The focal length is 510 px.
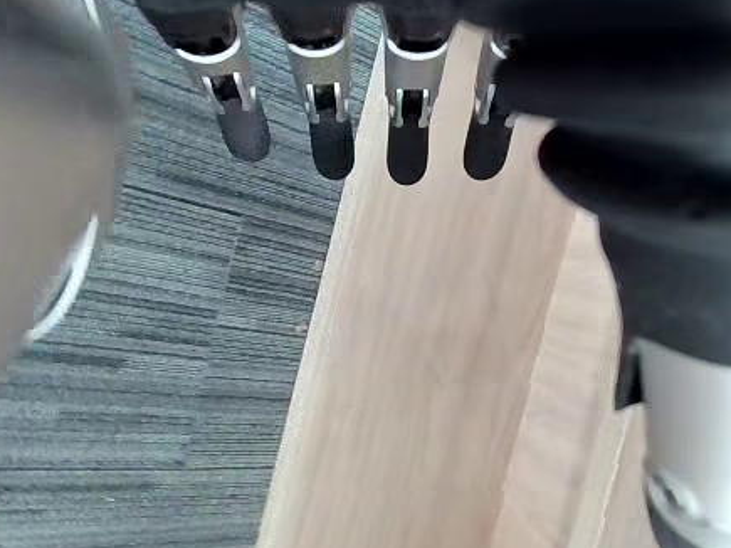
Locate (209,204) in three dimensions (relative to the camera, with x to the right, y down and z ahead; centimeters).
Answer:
(-18.1, -8.2, 60.2)

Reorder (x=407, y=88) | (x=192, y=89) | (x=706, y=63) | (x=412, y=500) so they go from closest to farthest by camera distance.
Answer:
(x=706, y=63) < (x=407, y=88) < (x=192, y=89) < (x=412, y=500)

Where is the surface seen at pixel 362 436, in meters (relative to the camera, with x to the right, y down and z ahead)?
(-0.003, 0.209, 0.661)

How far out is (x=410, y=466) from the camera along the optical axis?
694mm

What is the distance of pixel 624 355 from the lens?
0.218ft

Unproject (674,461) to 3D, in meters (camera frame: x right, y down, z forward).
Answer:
(0.040, 0.024, 0.064)

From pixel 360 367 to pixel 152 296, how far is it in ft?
0.849

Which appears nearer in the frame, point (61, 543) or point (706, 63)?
point (706, 63)

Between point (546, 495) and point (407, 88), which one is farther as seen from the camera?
point (546, 495)

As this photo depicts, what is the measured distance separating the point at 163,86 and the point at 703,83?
23.89 inches

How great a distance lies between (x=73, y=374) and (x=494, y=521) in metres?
0.620

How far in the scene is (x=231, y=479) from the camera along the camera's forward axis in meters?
0.673

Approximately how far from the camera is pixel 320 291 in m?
0.667

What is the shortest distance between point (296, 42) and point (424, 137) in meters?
0.057

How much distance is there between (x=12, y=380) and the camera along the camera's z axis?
1.806 feet

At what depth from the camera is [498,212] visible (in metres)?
0.681

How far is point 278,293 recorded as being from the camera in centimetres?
65.7

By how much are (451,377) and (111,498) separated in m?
0.435

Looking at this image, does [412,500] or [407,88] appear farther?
[412,500]

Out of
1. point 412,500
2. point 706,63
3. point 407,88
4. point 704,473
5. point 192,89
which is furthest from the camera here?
point 412,500

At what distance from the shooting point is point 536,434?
2.429ft

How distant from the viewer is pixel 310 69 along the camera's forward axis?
12.8 cm

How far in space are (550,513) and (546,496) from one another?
2.2 centimetres
